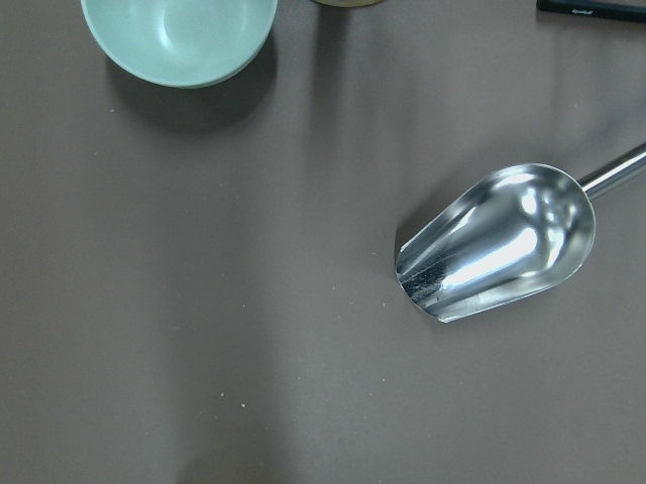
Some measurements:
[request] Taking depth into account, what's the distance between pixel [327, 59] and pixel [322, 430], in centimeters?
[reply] Looks like 30.3 cm.
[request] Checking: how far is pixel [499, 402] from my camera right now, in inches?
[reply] Depth: 15.4 in.
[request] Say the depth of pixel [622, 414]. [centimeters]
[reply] The depth is 39.3 cm.
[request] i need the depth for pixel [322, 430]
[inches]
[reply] Approximately 15.3 in.
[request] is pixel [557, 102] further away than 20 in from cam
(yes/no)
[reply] no
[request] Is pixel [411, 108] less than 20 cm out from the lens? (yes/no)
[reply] no
